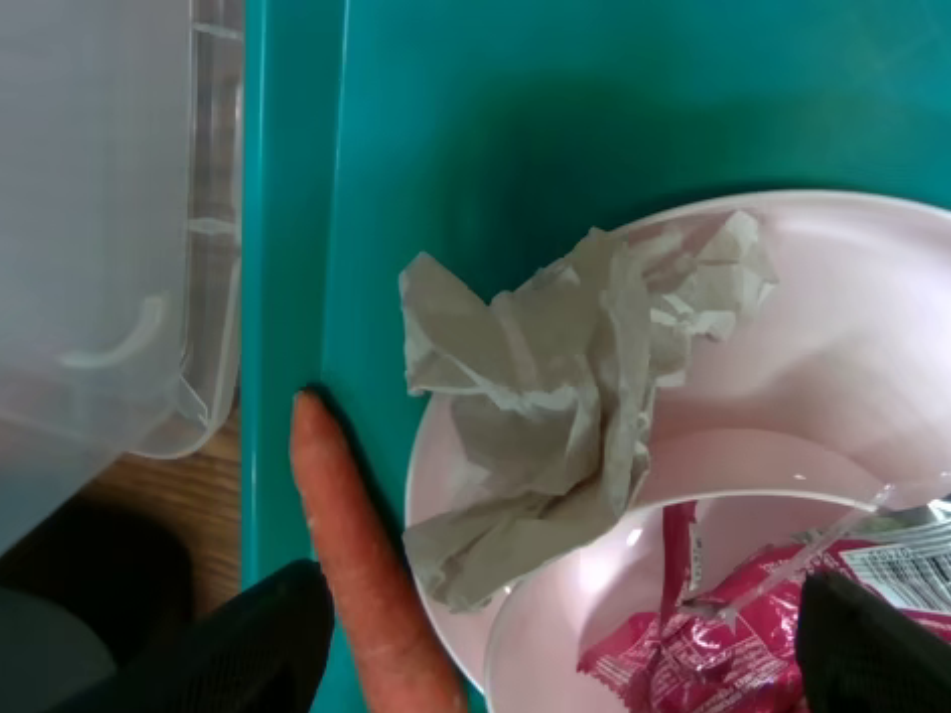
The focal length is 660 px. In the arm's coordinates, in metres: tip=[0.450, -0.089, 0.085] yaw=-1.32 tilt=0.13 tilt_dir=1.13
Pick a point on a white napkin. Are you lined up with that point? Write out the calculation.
White napkin: pixel (549, 361)
Where the gripper would land: (570, 528)
Gap right in the picture ~ -0.005 m
Gap up in the picture ~ 0.025 m
Picture right, in the arm's axes = (cos(yaw), sin(yaw)) = (cos(-1.32), sin(-1.32)) = (0.248, -0.969)
Picture up, in the arm's axes = (-sin(yaw), cos(yaw)) = (0.969, 0.248)
Move = gap right * picture right + gap up * picture up = -0.005 * (0.248, -0.969) + 0.025 * (0.969, 0.248) = (0.023, 0.011) m
New position = tip + move = (0.450, -0.089) + (0.023, 0.011) = (0.473, -0.078) m
Length of the move = sqrt(0.023**2 + 0.011**2) = 0.025 m
Lined up (within 0.02 m)? 0.025 >= 0.02, so no
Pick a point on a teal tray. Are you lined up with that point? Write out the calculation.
Teal tray: pixel (472, 127)
Where the gripper would land: (570, 528)
Gap right in the picture ~ -0.031 m
Gap up in the picture ~ 0.062 m
Picture right, in the arm's axes = (cos(yaw), sin(yaw)) = (cos(-1.32), sin(-1.32)) = (0.248, -0.969)
Picture up, in the arm's axes = (-sin(yaw), cos(yaw)) = (0.969, 0.248)
Move = gap right * picture right + gap up * picture up = -0.031 * (0.248, -0.969) + 0.062 * (0.969, 0.248) = (0.052, 0.045) m
New position = tip + move = (0.450, -0.089) + (0.052, 0.045) = (0.502, -0.044) m
Length of the move = sqrt(0.052**2 + 0.045**2) = 0.069 m
Lined up (within 0.02 m)? 0.069 >= 0.02, so no
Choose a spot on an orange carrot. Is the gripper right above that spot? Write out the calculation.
Orange carrot: pixel (414, 693)
Where the gripper would land: (570, 528)
Gap right in the picture ~ -0.051 m
Gap up in the picture ~ -0.097 m
Picture right, in the arm's axes = (cos(yaw), sin(yaw)) = (cos(-1.32), sin(-1.32)) = (0.248, -0.969)
Picture up, in the arm's axes = (-sin(yaw), cos(yaw)) = (0.969, 0.248)
Move = gap right * picture right + gap up * picture up = -0.051 * (0.248, -0.969) + (-0.097) * (0.969, 0.248) = (-0.107, 0.025) m
New position = tip + move = (0.450, -0.089) + (-0.107, 0.025) = (0.343, -0.064) m
Length of the move = sqrt((-0.107)**2 + 0.025**2) = 0.110 m
Lined up (within 0.02 m)? 0.110 >= 0.02, so no
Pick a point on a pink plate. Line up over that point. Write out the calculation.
Pink plate: pixel (933, 355)
Where the gripper would land: (570, 528)
Gap right in the picture ~ 0.078 m
Gap up in the picture ~ 0.014 m
Picture right, in the arm's axes = (cos(yaw), sin(yaw)) = (cos(-1.32), sin(-1.32)) = (0.248, -0.969)
Picture up, in the arm's axes = (-sin(yaw), cos(yaw)) = (0.969, 0.248)
Move = gap right * picture right + gap up * picture up = 0.078 * (0.248, -0.969) + 0.014 * (0.969, 0.248) = (0.033, -0.072) m
New position = tip + move = (0.450, -0.089) + (0.033, -0.072) = (0.483, -0.161) m
Length of the move = sqrt(0.033**2 + (-0.072)**2) = 0.079 m
Lined up already (within 0.02 m)? 0.079 >= 0.02, so no
